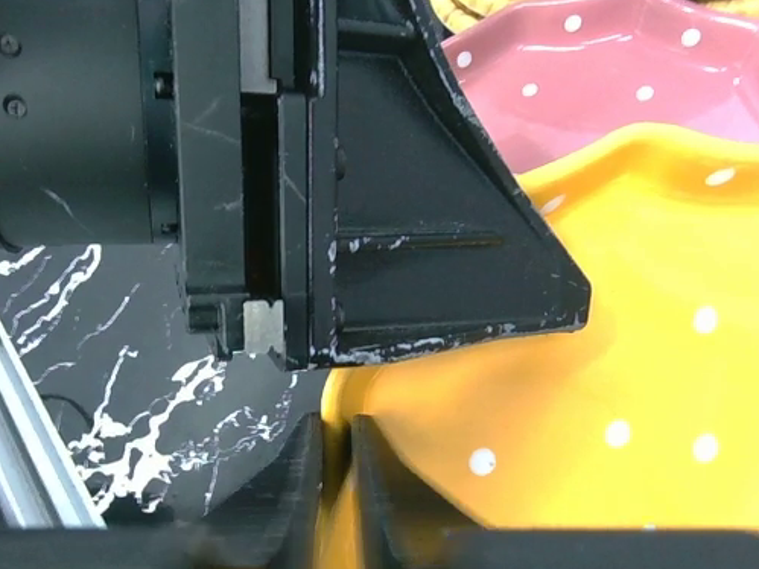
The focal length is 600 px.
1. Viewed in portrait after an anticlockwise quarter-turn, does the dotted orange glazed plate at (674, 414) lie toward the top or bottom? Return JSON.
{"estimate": "top"}
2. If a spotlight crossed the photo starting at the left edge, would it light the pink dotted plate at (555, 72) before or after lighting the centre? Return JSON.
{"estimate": "after"}
